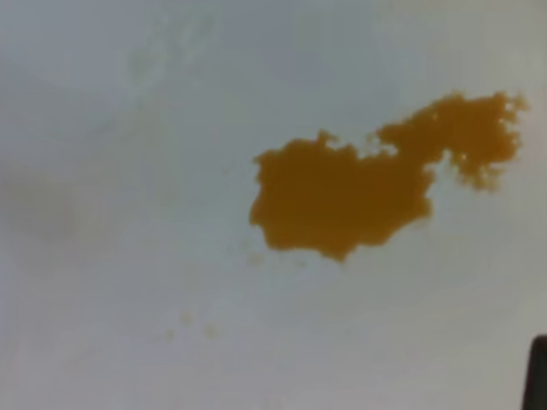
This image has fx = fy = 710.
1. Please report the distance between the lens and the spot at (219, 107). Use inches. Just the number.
16.1
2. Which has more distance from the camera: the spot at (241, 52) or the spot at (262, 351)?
spot at (241, 52)
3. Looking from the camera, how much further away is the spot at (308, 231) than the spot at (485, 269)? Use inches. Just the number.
1.9
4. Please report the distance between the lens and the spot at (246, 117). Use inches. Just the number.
15.7
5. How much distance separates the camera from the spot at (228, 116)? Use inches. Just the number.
15.9
